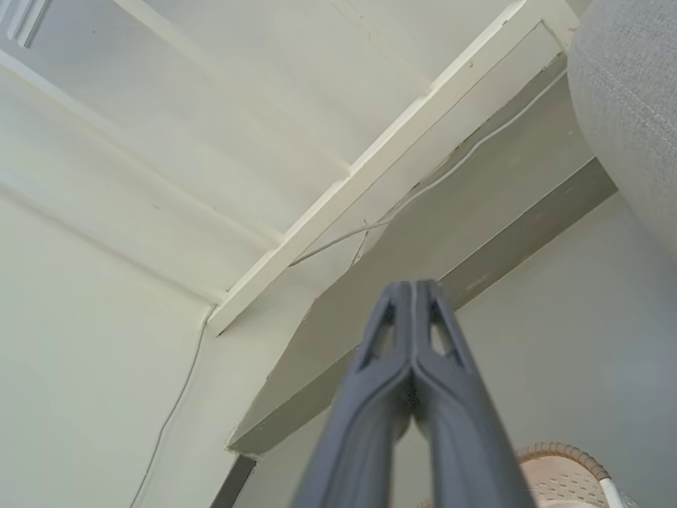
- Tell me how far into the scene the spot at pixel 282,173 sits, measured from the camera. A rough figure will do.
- 1097 millimeters
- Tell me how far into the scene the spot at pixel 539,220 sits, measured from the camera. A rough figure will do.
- 702 millimeters
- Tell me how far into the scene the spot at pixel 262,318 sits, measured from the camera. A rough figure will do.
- 1105 millimeters
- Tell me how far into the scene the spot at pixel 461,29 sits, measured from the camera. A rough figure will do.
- 903 millimeters
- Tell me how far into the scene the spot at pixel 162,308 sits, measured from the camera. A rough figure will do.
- 1015 millimeters
